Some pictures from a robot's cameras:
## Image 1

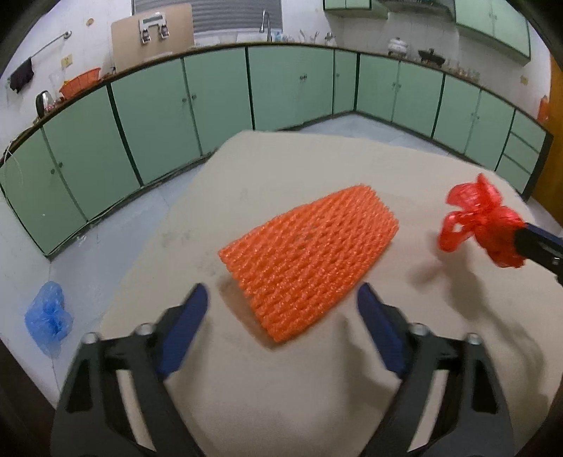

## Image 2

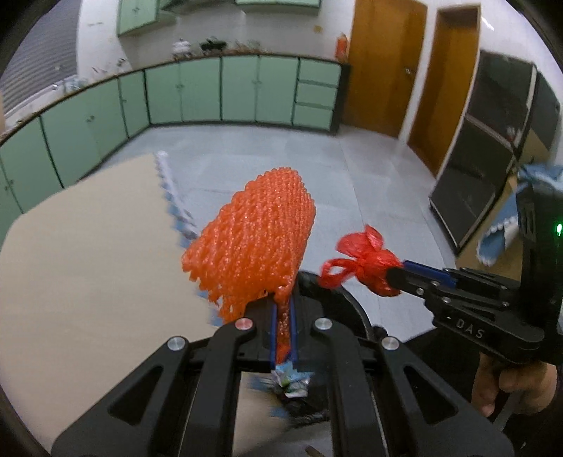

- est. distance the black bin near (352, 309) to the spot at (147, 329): 397 millimeters.
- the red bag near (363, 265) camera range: 169 millimeters.
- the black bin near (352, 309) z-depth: 432 millimeters.
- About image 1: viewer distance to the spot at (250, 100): 1305 millimeters.
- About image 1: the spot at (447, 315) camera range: 121 millimeters.
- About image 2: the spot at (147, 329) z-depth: 159 millimeters.
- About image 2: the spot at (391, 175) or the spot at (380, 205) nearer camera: The spot at (380, 205).
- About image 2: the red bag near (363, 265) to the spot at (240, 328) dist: 126 millimeters.
